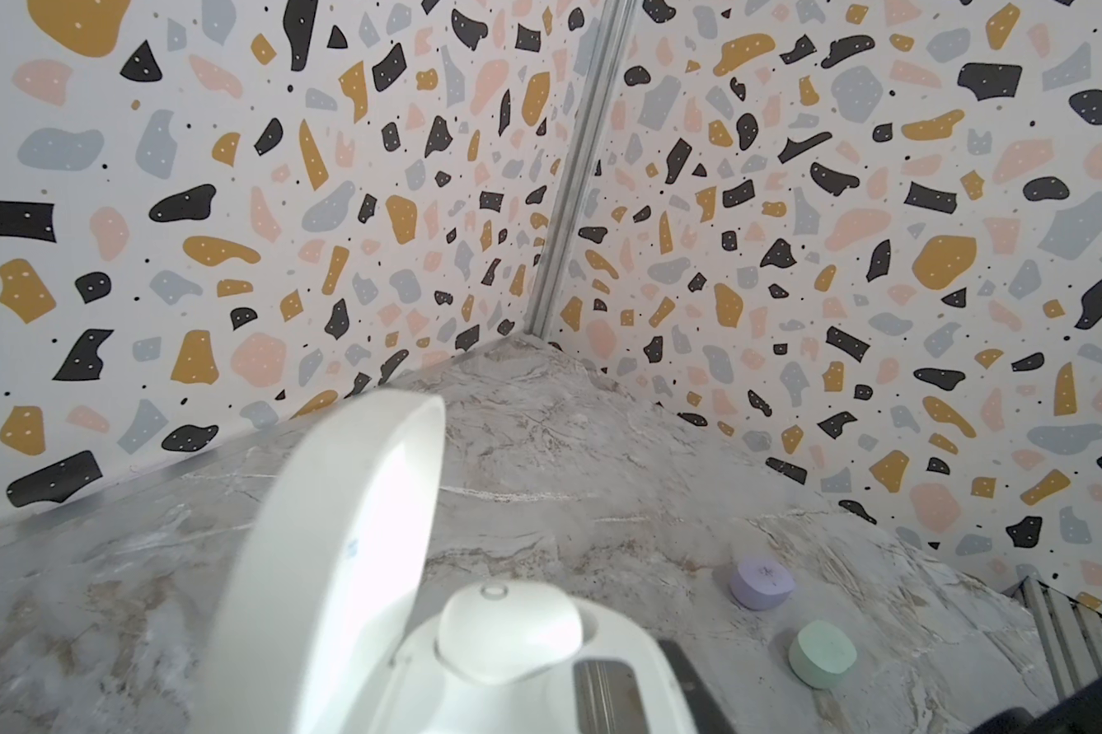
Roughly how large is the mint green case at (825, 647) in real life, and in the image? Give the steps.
Physical span: about 5.7 cm
Endpoints: (799, 679), (841, 629)
Span in the image = sqrt((841 - 799)^2 + (679 - 629)^2) = 65 px
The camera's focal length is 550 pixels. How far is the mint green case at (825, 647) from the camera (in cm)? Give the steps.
Depth = focal length * physical span / span in the image = 550 * 5.7 / 65 = 48.2 cm
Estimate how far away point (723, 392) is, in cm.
83.2
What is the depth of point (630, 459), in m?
0.669
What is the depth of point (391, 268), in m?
0.635
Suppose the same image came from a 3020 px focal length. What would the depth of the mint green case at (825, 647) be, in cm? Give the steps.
Depth = focal length * physical span / span in the image = 3020 * 5.7 / 65 = 264.8 cm
